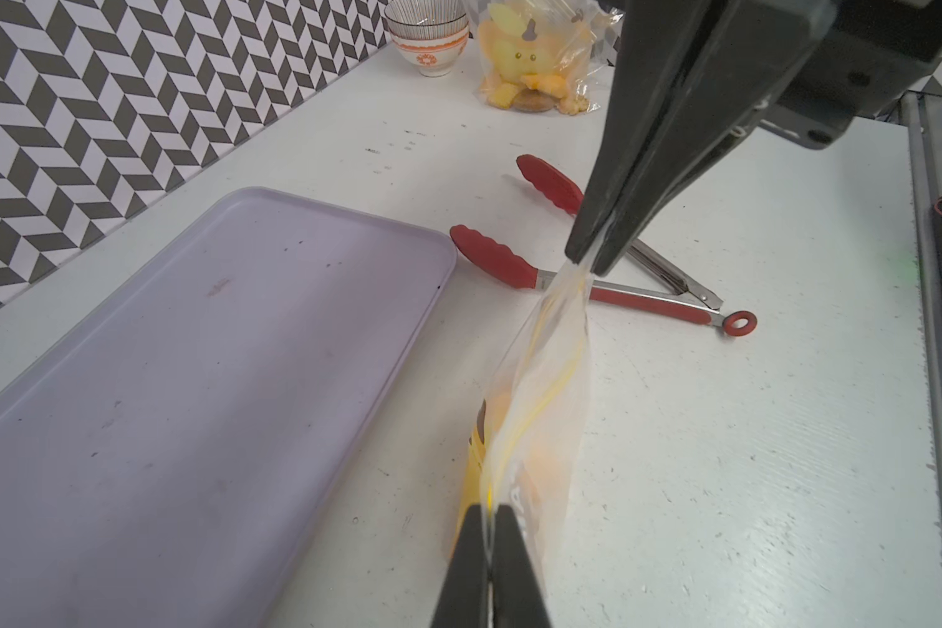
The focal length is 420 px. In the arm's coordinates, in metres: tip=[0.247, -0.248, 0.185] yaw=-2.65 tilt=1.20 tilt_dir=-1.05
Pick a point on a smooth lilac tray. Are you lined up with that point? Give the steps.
Smooth lilac tray: at (122, 499)
Going straight down, the gripper lands at: (487, 601)
Offset right in the image ≈ -0.225 m
Offset up in the image ≈ 0.049 m
Image right, in the arm's axes = (cos(yaw), sin(yaw)) = (cos(-2.65), sin(-2.65)) = (-0.882, -0.472)
Image up, in the arm's axes = (-sin(yaw), cos(yaw)) = (0.472, -0.882)
Move = offset right × image right + offset up × image up = -0.225 × (-0.882, -0.472) + 0.049 × (0.472, -0.882) = (0.222, 0.063) m
Target = tip + move = (0.247, -0.248) + (0.222, 0.063) = (0.469, -0.185) m
Distance to move = √(0.222² + 0.063²) = 0.231 m
Lined up (within 0.02 m)? 0.231 ≥ 0.02, so no
